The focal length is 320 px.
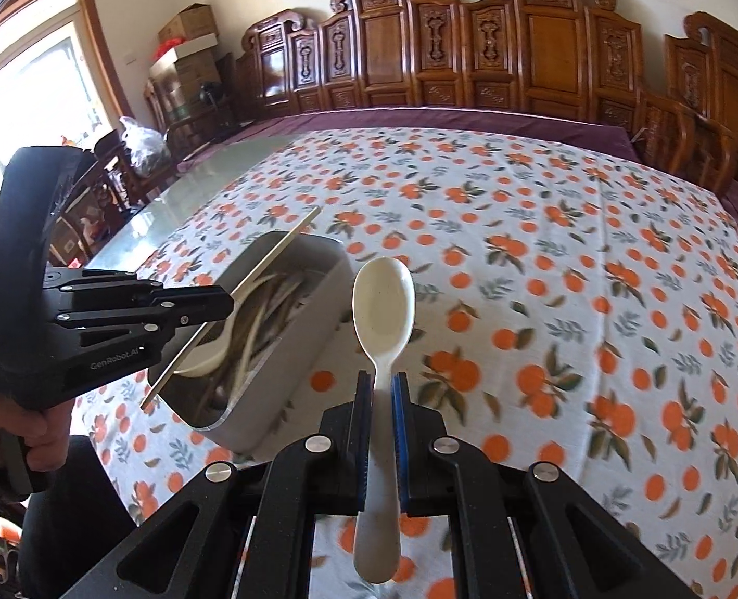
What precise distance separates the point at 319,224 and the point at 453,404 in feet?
0.99

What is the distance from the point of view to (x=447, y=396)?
0.23 m

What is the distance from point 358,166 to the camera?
535mm

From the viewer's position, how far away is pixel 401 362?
0.846ft

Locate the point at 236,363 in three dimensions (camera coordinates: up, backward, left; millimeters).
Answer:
(-59, -280, 125)

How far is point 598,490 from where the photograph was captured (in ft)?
0.48

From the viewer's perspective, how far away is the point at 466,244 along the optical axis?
337 mm

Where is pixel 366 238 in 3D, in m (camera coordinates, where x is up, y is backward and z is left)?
(0.073, -0.381, 0.004)

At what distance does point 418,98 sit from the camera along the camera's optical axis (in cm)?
114.0

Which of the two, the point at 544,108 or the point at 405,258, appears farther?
the point at 544,108

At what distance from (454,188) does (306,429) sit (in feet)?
1.18

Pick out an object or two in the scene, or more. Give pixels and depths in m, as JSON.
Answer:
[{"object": "white spoon", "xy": [383, 301], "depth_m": 0.154}]

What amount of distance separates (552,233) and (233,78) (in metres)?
2.15

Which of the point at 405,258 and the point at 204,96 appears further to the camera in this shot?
the point at 204,96

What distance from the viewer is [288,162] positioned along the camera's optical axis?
0.63m

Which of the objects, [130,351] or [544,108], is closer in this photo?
[130,351]

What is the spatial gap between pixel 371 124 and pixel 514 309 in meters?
1.03

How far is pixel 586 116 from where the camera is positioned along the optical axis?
81.2cm
